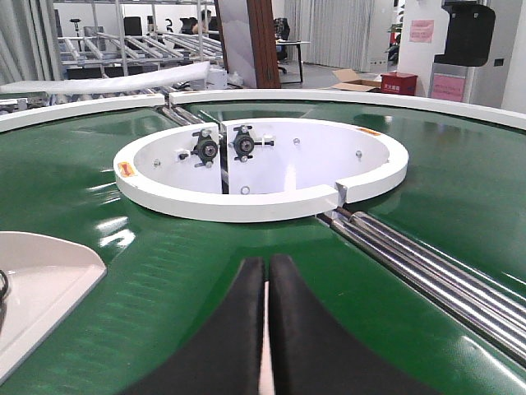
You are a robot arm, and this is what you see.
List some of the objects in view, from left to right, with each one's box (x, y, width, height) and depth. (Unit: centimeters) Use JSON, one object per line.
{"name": "metal rod", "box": [161, 107, 32, 19], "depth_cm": 145.0}
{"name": "metal rod", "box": [330, 219, 196, 146], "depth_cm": 43.4}
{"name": "metal rod", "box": [350, 212, 176, 119], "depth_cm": 52.8}

